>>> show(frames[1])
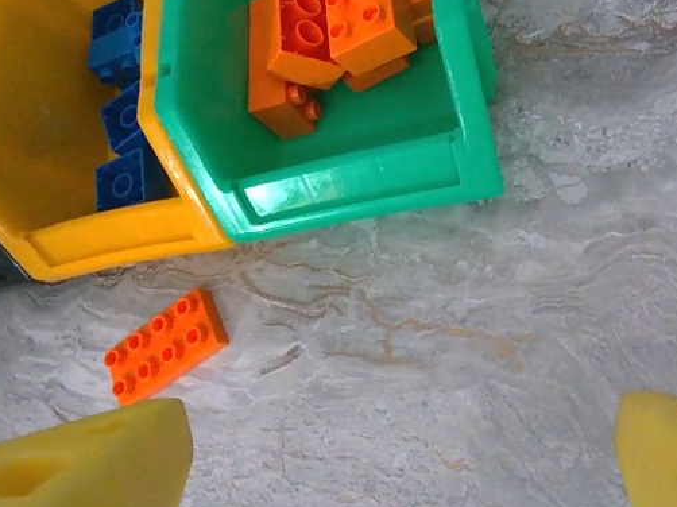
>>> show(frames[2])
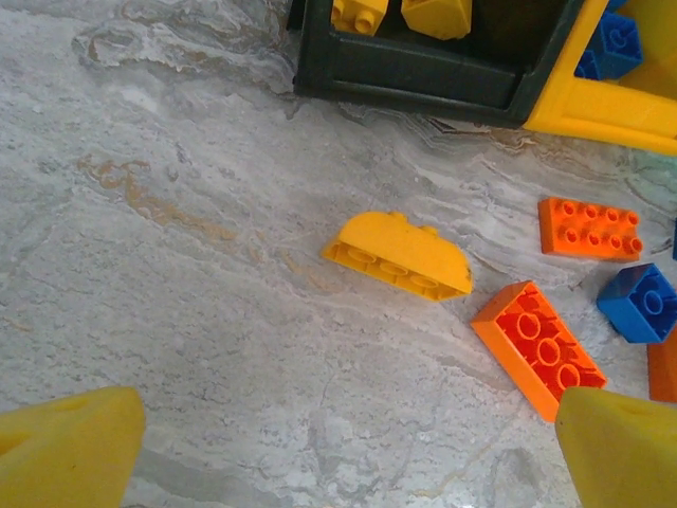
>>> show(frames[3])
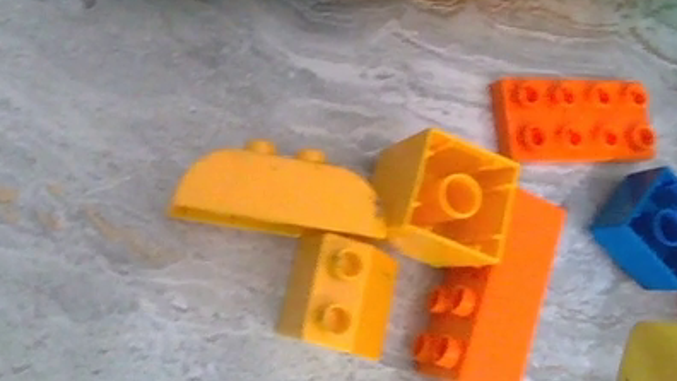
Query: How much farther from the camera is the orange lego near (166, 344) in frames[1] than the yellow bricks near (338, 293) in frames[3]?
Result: 5.8 cm
